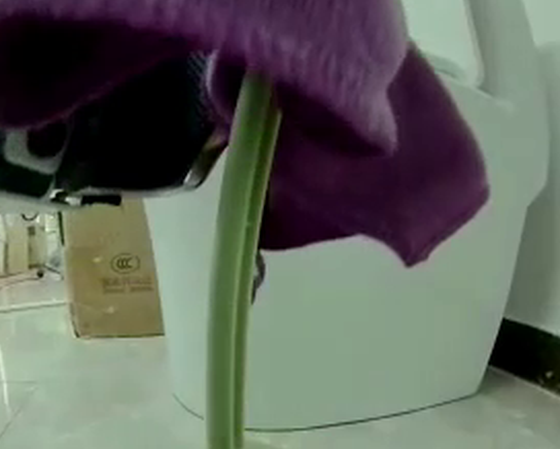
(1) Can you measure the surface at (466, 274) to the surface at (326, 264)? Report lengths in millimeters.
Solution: about 192 millimeters
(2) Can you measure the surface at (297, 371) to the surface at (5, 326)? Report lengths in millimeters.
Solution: about 860 millimeters
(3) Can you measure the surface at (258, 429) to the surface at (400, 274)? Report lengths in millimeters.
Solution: about 231 millimeters
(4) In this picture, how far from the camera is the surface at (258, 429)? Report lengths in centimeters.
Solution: about 29.5 centimeters
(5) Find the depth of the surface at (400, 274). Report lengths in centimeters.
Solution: about 33.2 centimeters
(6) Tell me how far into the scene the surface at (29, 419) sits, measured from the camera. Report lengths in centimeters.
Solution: about 24.8 centimeters
